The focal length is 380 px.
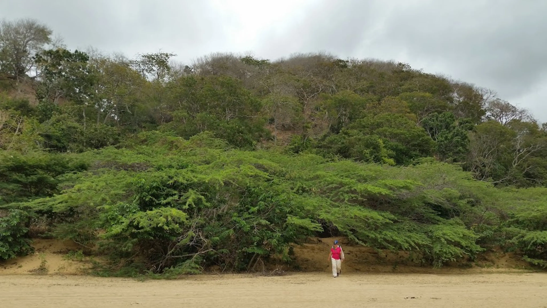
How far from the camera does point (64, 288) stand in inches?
422

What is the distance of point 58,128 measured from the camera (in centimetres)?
2564

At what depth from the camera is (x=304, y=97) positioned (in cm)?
4147

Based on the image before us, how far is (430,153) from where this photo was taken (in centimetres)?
3053

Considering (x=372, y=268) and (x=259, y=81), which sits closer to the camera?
(x=372, y=268)

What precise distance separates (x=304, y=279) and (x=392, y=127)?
21.0 metres

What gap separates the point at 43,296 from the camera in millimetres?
9383

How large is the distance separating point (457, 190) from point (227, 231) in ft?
35.5

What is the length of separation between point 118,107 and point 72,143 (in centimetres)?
983

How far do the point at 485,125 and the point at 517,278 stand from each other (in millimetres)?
22947

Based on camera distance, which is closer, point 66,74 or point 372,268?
point 372,268

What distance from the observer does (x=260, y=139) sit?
3266 cm

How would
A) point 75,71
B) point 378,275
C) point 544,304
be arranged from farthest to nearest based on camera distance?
point 75,71, point 378,275, point 544,304

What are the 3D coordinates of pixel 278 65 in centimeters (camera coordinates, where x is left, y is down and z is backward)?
(-65, -1130, -4906)

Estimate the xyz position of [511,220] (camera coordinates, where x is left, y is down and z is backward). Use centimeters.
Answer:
(-1122, 314, -1798)

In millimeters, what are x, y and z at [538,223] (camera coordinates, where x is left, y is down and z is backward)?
(-12240, 3204, -17656)

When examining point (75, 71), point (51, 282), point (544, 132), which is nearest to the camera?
point (51, 282)

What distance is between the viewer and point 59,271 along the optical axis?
14.2m

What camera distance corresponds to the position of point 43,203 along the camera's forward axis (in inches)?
576

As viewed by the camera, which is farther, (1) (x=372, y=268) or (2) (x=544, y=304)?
(1) (x=372, y=268)

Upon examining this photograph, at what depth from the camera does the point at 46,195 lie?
53.0ft

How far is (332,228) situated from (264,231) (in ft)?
14.1

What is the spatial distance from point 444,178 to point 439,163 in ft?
12.2
